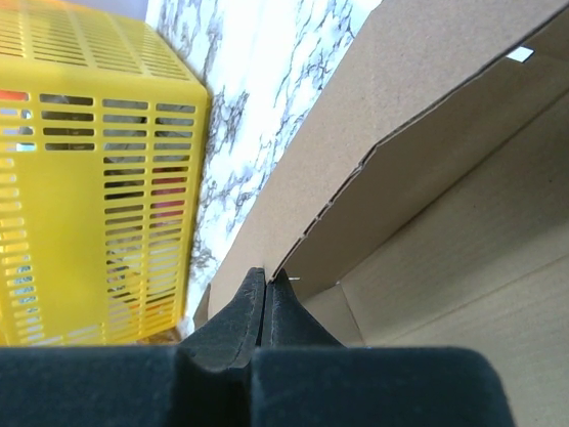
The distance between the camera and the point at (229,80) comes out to 392 mm.
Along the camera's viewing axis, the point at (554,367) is 151 mm out.
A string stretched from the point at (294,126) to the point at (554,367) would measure 218 mm.
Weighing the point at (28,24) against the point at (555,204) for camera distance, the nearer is the point at (555,204).
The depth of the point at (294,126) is 302 mm.
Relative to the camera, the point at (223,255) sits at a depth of 448 mm.
